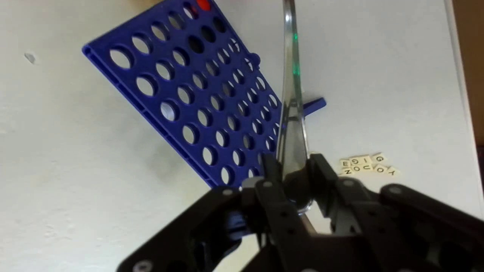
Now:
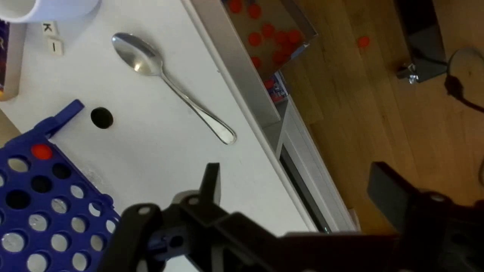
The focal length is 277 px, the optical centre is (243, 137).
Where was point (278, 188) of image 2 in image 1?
[448, 57]
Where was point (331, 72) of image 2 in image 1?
out of view
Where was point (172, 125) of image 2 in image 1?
out of view
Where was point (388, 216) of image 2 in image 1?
on the gripper
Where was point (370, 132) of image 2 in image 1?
out of view
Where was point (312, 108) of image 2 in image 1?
out of view
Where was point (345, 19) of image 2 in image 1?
out of view
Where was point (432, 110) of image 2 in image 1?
out of view
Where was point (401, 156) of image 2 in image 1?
out of view
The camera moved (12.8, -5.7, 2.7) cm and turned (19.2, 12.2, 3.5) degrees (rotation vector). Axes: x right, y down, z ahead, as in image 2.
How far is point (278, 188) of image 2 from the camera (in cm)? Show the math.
Same point in image 1: (448, 57)
Lens distortion: small
Corrected for the turn = (448, 57) rotated by (-19.2, -12.2, -3.5) degrees = (360, 147)
Parallax in x = 360 - 278 = 82 px
Pixels from centre = 360 - 243 = 117 px
Depth = (focal length * move right - pixels from centre * move ahead) / parallax = (277 * 12.8 - 117 * 2.7) / 82 = (3545.6 - 315.9) / 82 = 3229.7 / 82 = 39.4 cm
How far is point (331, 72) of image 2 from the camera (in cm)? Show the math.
Same point in image 1: out of view, so can't triangulate
Estimated depth ≈ 102.3 cm
